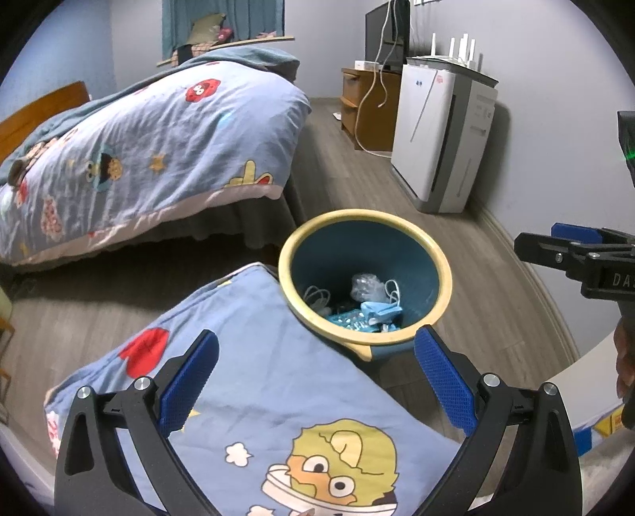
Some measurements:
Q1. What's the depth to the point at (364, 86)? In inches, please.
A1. Approx. 41.7 inches

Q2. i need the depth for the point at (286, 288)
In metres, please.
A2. Approx. 0.318 metres

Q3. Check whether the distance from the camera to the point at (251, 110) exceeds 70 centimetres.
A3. No

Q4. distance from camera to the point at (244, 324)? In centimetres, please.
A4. Approx. 31.1 centimetres

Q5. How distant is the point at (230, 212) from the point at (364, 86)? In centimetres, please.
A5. Approx. 109.6 centimetres

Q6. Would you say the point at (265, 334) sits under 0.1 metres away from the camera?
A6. No

